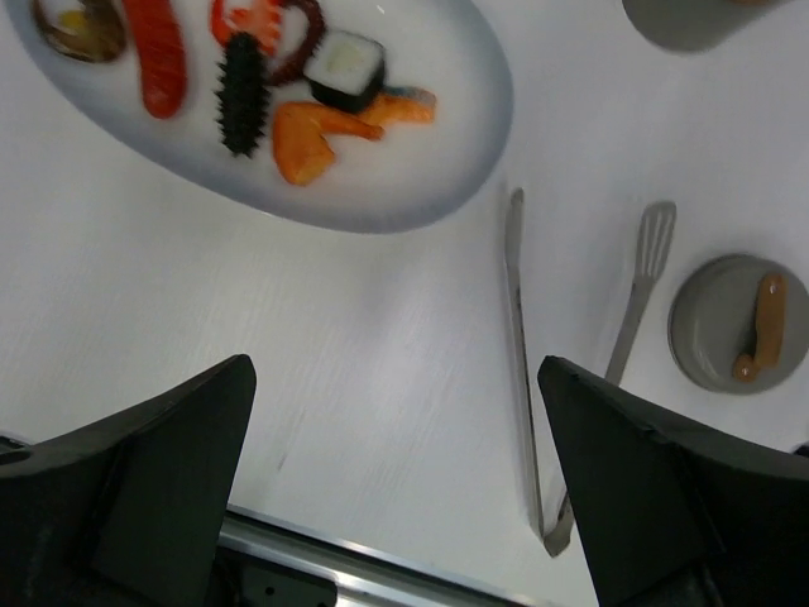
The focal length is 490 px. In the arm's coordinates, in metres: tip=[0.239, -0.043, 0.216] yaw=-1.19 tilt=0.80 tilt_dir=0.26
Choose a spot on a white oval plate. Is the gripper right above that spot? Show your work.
White oval plate: pixel (397, 183)
Going straight down, the gripper lands at: (367, 314)
Gap right in the picture ≈ 0.019 m
Gap up in the picture ≈ 0.090 m
Picture right, in the arm's axes = (cos(yaw), sin(yaw)) = (cos(-1.19), sin(-1.19)) = (0.372, -0.928)
Picture up, in the arm's axes = (-sin(yaw), cos(yaw)) = (0.928, 0.372)
Move = gap right * picture right + gap up * picture up = 0.019 * (0.372, -0.928) + 0.090 * (0.928, 0.372) = (0.091, 0.016) m
New position = tip + move = (0.239, -0.043) + (0.091, 0.016) = (0.330, -0.027) m
Length of the move = sqrt(0.091^2 + 0.016^2) = 0.092 m
Lined up (within 0.02 m)? 0.092 >= 0.02, so no
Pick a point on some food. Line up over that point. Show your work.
Food: pixel (301, 151)
Going straight down, the gripper lands at: (367, 314)
Gap right in the picture ≈ -0.044 m
Gap up in the picture ≈ 0.106 m
Picture right, in the arm's axes = (cos(yaw), sin(yaw)) = (cos(-1.19), sin(-1.19)) = (0.372, -0.928)
Picture up, in the arm's axes = (-sin(yaw), cos(yaw)) = (0.928, 0.372)
Move = gap right * picture right + gap up * picture up = -0.044 * (0.372, -0.928) + 0.106 * (0.928, 0.372) = (0.082, 0.080) m
New position = tip + move = (0.239, -0.043) + (0.082, 0.080) = (0.321, 0.037) m
Length of the move = sqrt(0.082^2 + 0.080^2) = 0.115 m
Lined up already (within 0.02 m)? 0.115 >= 0.02, so no
